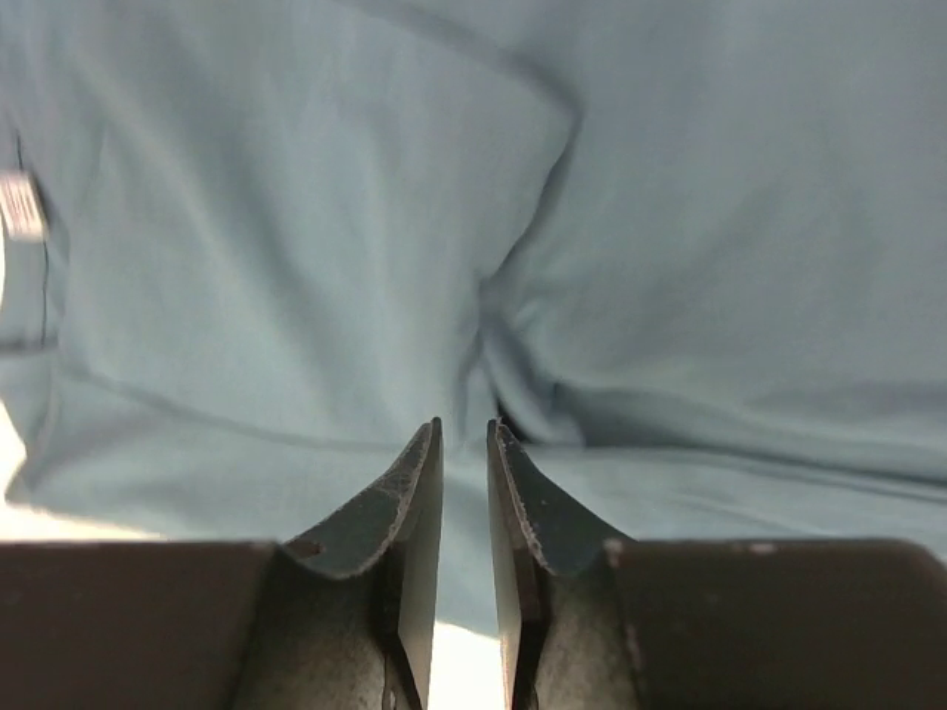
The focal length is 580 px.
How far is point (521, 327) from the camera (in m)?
0.207
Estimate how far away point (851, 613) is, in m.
0.031
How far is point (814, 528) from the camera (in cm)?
19.2
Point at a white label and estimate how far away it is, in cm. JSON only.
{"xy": [21, 210], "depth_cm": 27.2}
